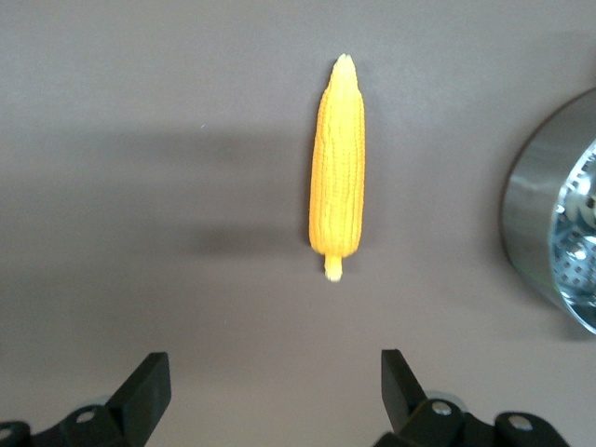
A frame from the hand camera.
Taking its longest dimension, the corn located at column 338, row 157 measures about 20.6 centimetres.
